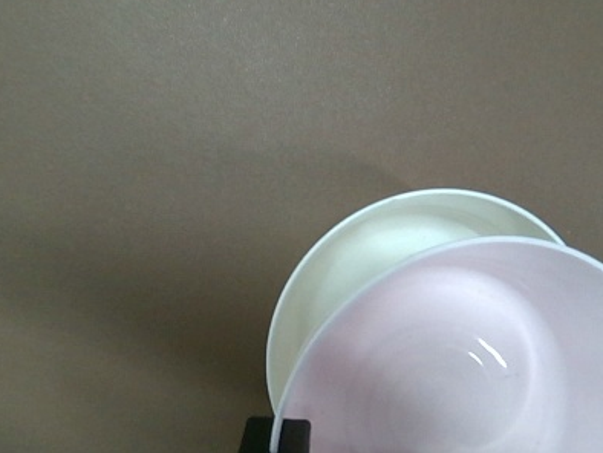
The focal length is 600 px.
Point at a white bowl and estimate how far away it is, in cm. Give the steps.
Position in the image: (378, 250)
Opposite edges: (268, 339), (506, 201)
Size in pixels = √((506 - 268)² + (339 - 201)²) = 275 px
Actual size ≈ 10.4 cm
Distance from the camera = focal length × actual size / size in pixels = 600 × 10.4 / 275 = 22.7 cm
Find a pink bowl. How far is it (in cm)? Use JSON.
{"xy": [510, 407], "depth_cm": 19.4}
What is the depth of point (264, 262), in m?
0.239
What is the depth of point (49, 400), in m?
0.241
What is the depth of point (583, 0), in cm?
23.3
